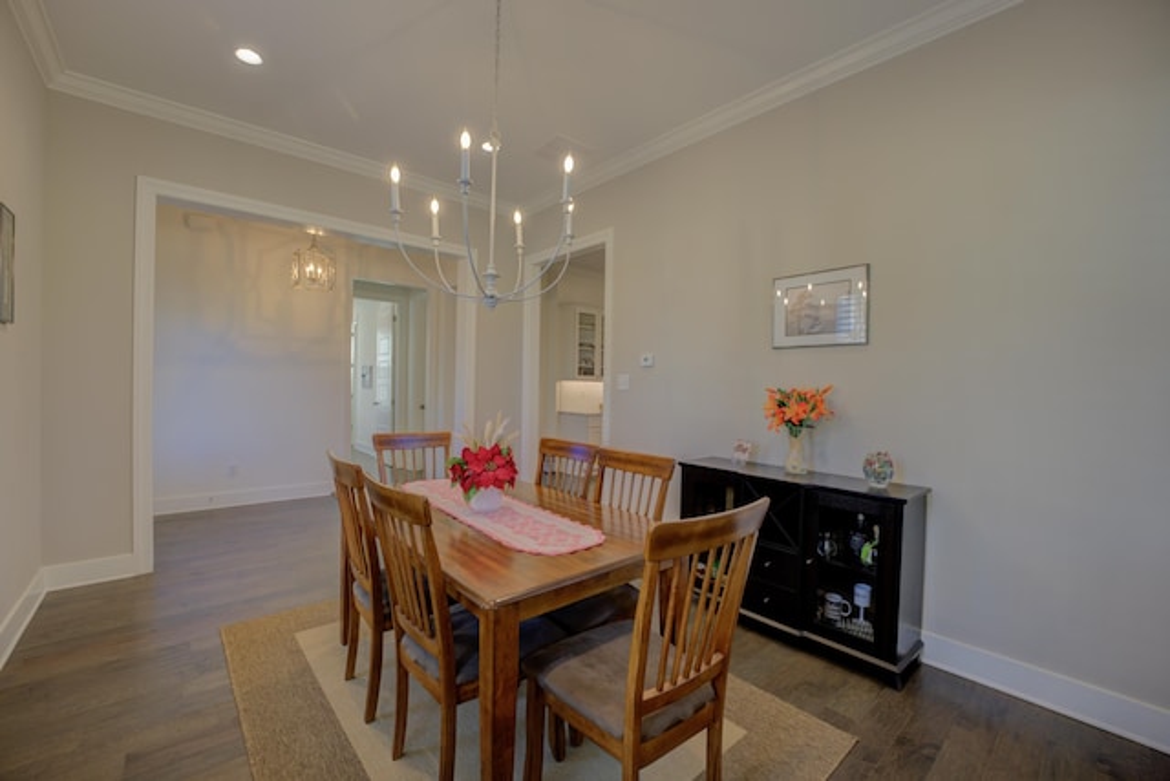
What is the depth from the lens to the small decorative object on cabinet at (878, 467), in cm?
224.2
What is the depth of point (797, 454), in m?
2.551
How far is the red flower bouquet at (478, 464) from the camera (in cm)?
191.7
